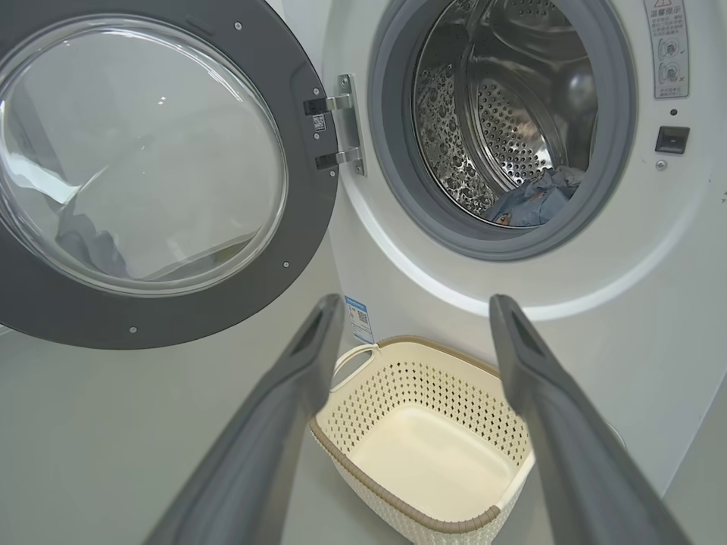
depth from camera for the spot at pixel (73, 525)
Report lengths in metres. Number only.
0.538
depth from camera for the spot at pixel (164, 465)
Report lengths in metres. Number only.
0.612
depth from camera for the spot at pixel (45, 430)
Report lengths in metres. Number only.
0.724
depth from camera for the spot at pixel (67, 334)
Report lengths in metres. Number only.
0.387
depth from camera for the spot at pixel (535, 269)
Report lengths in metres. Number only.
0.406
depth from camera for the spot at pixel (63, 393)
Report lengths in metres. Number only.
0.828
